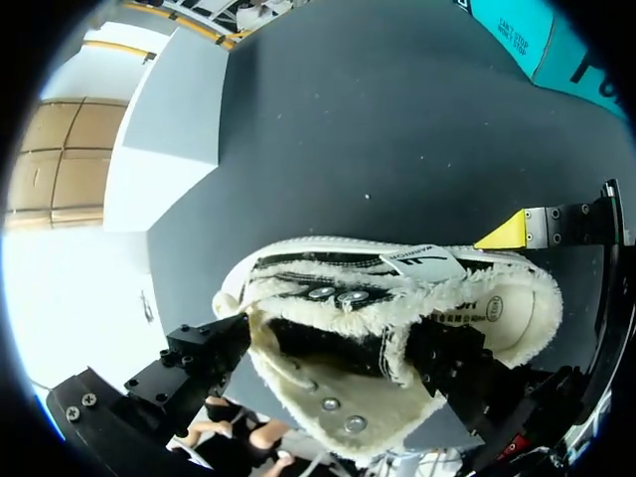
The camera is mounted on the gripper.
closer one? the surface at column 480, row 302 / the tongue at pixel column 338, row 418 tongue at pixel column 338, row 418
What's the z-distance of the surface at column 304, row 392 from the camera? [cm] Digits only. 9.3
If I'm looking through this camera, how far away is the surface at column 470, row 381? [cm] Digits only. 4.5
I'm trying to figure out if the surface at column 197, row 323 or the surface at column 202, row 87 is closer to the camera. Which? surface at column 202, row 87
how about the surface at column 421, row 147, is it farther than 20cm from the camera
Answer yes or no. no
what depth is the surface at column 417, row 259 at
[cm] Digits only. 9.9
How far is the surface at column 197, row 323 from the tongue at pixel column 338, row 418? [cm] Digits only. 31.7
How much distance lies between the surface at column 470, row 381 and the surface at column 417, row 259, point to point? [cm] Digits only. 6.5
